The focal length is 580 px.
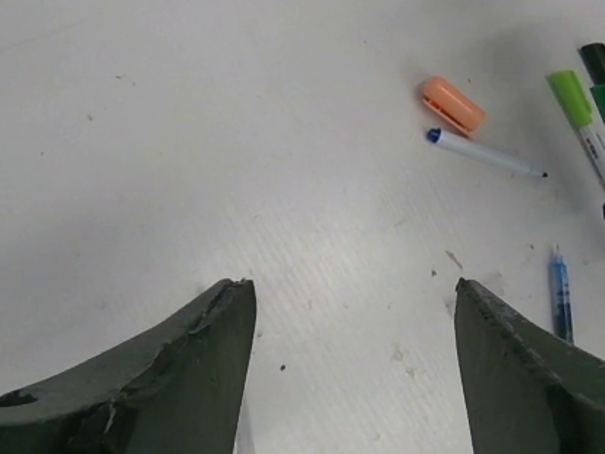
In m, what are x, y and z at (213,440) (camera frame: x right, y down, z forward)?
(-0.017, 0.041, 0.113)

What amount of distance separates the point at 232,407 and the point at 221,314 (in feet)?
0.079

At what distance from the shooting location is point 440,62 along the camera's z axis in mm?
361

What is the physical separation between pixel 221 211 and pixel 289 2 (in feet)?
0.436

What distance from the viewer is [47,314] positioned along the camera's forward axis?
293 millimetres

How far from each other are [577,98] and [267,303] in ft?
0.810

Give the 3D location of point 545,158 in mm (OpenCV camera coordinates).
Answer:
(163, -46, 371)

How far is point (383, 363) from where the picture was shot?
329 mm

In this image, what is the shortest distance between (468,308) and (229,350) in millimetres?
54

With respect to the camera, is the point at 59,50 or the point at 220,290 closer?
the point at 220,290

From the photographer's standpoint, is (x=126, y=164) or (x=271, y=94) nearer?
(x=126, y=164)

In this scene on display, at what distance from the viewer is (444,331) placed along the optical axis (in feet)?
1.115

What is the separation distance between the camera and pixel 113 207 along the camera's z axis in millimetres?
307

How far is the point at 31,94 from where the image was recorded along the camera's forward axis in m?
0.304

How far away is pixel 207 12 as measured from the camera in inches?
13.02

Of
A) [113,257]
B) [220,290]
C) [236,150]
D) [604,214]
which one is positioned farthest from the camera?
[604,214]

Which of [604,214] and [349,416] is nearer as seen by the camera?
[349,416]

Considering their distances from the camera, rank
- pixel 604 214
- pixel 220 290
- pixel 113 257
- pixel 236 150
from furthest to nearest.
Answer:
pixel 604 214, pixel 236 150, pixel 113 257, pixel 220 290

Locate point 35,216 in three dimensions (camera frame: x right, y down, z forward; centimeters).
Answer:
(-13.3, -0.6, 29.8)

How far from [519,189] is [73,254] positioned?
0.874ft

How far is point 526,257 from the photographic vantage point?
35.9 cm

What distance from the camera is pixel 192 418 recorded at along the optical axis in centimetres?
10.0

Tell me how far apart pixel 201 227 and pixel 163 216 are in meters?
0.021
